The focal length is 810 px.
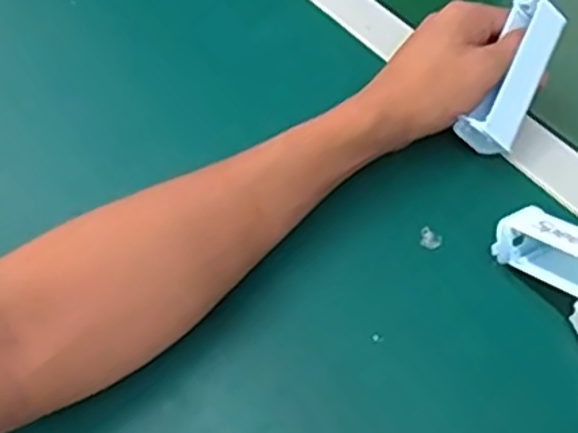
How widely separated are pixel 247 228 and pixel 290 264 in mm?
42

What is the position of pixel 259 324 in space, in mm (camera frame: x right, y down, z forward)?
(-16, 58, 438)

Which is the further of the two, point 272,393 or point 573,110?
point 573,110

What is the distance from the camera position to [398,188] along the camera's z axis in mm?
498

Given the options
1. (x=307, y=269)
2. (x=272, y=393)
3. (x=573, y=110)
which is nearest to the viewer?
(x=272, y=393)

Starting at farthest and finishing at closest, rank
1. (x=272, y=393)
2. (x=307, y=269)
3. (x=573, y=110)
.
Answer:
1. (x=573, y=110)
2. (x=307, y=269)
3. (x=272, y=393)

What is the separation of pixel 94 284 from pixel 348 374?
0.14 metres

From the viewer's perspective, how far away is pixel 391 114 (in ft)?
1.57

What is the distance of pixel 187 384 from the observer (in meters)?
0.42

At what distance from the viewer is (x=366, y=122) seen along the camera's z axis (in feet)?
1.57

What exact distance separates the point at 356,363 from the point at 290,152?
12.3 cm

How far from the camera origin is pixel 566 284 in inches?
16.66

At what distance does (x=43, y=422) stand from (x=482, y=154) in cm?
30.6

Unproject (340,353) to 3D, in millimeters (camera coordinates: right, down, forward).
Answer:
(28, 74, 430)

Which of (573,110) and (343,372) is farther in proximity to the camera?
(573,110)

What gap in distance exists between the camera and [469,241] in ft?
1.56

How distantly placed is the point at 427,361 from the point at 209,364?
0.12 meters

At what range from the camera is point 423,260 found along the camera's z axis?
46.9 cm

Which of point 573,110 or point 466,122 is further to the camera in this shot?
point 573,110

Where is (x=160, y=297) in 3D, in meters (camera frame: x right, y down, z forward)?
(-0.064, 0.040, 0.409)

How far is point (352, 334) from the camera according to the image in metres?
0.44

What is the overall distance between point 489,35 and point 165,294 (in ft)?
0.87

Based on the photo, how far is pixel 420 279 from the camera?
0.46 m
